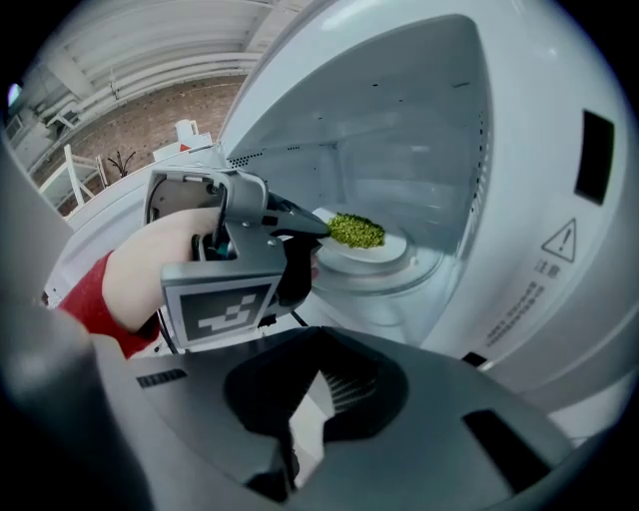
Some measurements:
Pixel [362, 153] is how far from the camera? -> ~27.1 cm
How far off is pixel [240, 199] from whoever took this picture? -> ~10.7 cm
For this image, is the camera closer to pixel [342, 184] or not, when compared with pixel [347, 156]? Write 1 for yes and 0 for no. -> 0
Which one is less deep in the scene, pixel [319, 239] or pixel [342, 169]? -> pixel [319, 239]
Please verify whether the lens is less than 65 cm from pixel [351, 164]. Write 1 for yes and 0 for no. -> 1
